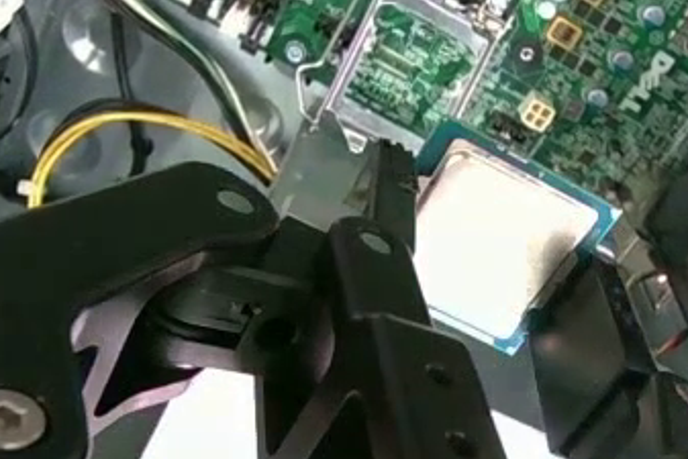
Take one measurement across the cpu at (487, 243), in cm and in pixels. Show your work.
True span ~ 3.6 cm
Edges: (447, 319), (532, 161)
Span in pixels = sqrt((532 - 447)**2 + (319 - 161)**2) = 179 px
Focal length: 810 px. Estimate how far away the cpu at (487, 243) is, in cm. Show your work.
Distance from the camera = focal length * true span / span in pixels = 810 * 3.6 / 179 = 16.3 cm
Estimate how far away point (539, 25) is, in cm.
29.9
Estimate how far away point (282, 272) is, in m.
0.11
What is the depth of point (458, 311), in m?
0.16
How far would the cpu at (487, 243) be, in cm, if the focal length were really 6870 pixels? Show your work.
Distance from the camera = focal length * true span / span in pixels = 6870 * 3.6 / 179 = 138.2 cm
